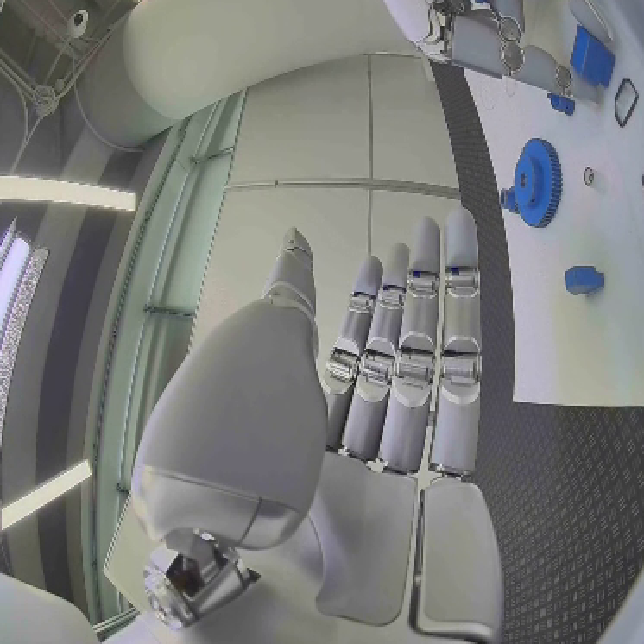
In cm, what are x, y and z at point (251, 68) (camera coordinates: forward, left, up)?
(99.3, 36.9, 117.4)

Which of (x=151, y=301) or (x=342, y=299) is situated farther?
(x=151, y=301)

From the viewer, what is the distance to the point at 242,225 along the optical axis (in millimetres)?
1103

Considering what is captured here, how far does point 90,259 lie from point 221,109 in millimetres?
1407

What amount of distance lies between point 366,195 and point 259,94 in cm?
96.0

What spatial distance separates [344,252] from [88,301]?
66.22 inches

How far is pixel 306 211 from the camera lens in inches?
40.74

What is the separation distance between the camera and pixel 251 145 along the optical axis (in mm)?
1155

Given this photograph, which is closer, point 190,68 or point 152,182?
point 190,68

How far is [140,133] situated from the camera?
1126 millimetres

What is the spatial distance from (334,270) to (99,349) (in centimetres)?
142.9

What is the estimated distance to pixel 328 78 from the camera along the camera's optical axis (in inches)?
42.93

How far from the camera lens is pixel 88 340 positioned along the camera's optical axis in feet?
3.39

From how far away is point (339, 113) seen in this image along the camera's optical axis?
41.27 inches

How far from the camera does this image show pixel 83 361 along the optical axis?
1.02 m

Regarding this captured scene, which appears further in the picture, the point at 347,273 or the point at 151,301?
the point at 151,301

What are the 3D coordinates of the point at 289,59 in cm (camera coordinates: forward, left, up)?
(98.7, 14.6, 118.6)

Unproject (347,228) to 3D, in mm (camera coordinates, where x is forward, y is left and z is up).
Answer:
(985, -116, 322)

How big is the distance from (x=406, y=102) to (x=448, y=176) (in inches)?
15.83

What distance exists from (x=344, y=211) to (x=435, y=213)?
40.4 cm

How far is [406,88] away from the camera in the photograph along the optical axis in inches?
38.35
